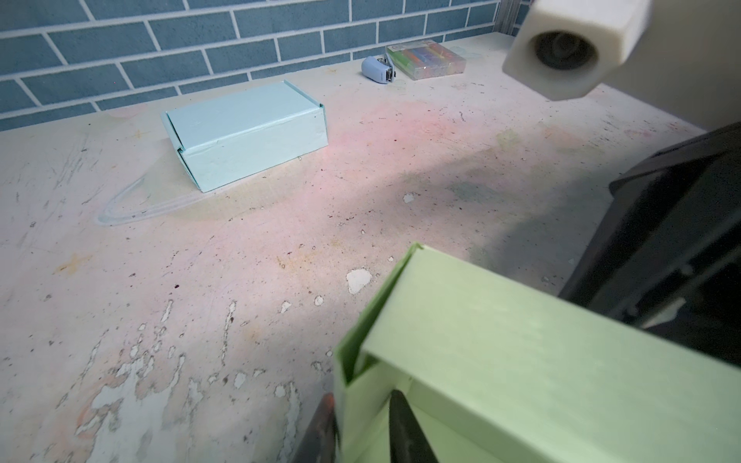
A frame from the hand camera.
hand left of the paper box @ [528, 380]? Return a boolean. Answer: True
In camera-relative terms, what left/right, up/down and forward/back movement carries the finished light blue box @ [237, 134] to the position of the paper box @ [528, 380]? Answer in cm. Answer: Right: 15.9 cm / down: 13.6 cm / back: 19.9 cm
